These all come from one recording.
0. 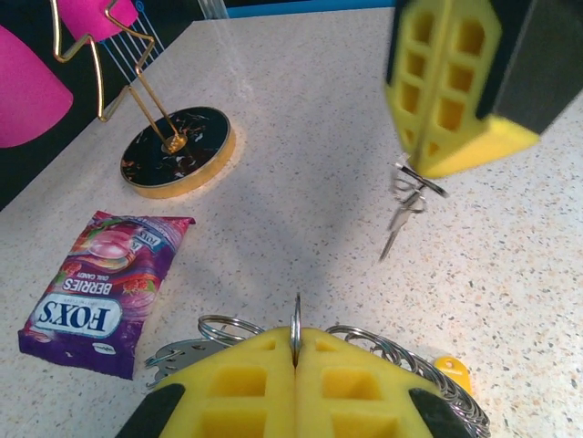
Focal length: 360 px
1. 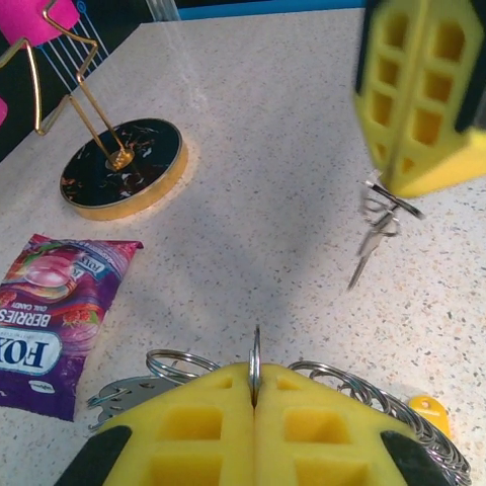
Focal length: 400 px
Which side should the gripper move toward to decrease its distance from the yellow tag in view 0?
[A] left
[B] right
B

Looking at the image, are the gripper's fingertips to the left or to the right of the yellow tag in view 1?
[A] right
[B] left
B

